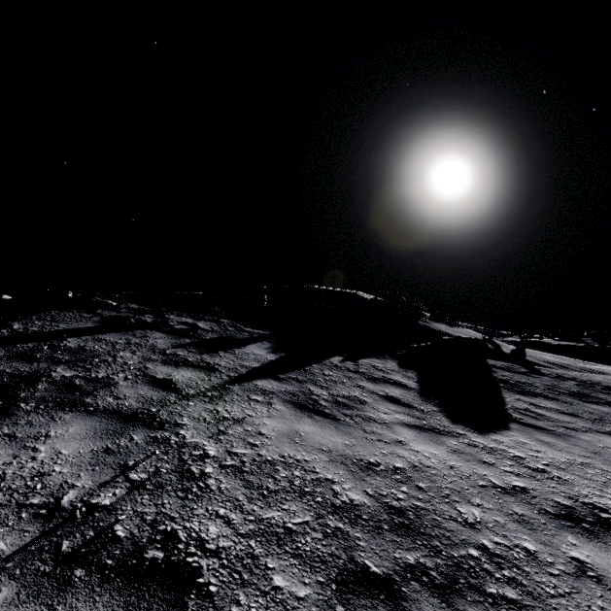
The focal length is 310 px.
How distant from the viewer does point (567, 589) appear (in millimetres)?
2190

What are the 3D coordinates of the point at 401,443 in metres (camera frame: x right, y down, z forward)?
(1.27, 1.85, 4.12)

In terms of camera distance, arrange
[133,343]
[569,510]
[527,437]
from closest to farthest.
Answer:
[569,510], [527,437], [133,343]

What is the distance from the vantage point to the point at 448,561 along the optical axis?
7.52 feet

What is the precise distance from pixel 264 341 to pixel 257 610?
6931 millimetres

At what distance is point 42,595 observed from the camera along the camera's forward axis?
5.64ft

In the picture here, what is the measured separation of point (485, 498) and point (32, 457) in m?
4.34

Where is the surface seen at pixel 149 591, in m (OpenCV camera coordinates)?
(-0.93, 1.70, 1.82)

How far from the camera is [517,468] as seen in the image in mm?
3857

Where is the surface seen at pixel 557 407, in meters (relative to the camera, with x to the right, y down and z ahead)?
(5.82, 2.39, 7.21)

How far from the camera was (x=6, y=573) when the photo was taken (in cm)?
181

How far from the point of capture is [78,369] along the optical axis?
495 cm

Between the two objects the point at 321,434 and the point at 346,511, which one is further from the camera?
the point at 321,434

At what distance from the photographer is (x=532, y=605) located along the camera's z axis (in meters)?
2.03

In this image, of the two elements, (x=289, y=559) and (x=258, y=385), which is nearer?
(x=289, y=559)

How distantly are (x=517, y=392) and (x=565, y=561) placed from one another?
647cm

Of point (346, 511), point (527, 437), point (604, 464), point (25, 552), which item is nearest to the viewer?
point (25, 552)

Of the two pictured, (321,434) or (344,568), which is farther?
(321,434)

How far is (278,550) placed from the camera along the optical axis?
221cm

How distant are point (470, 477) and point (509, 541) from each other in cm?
90

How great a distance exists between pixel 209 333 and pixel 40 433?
17.3 ft

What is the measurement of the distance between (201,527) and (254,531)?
1.32 feet

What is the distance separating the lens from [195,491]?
2703mm
